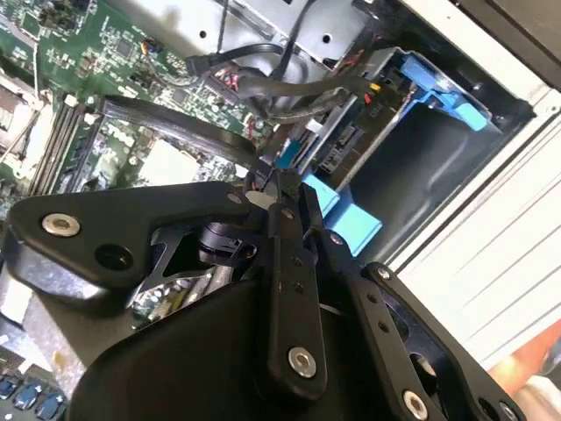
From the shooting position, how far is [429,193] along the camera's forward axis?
8.00 inches

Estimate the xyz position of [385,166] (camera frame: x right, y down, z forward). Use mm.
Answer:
(84, -34, 274)

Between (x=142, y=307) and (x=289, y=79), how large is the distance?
0.29 m

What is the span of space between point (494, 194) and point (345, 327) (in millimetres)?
323

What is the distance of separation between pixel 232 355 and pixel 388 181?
214 mm

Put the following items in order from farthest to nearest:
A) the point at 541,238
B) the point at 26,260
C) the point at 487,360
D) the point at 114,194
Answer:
the point at 487,360 → the point at 541,238 → the point at 114,194 → the point at 26,260

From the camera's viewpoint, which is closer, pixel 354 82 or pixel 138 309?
pixel 354 82

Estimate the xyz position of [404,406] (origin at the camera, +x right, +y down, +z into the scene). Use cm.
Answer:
(2.3, 3.6, 6.3)

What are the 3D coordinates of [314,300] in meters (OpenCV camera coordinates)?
(0.008, 0.021, 0.082)

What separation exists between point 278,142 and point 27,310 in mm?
170

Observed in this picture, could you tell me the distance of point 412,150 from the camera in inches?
9.96

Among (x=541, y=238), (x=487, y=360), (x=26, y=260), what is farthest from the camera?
(x=487, y=360)

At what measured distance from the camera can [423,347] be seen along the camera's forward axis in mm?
96

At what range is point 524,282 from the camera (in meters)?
0.38

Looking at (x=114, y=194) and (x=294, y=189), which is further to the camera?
(x=294, y=189)

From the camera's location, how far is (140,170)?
1.090 ft

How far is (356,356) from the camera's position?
0.254 ft

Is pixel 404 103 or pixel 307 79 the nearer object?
pixel 404 103

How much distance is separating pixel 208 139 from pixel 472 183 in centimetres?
13.0

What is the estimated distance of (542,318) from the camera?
1.294 ft

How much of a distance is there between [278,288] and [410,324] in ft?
0.15

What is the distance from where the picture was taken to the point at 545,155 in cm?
32.1

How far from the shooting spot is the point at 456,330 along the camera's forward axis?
0.41 m
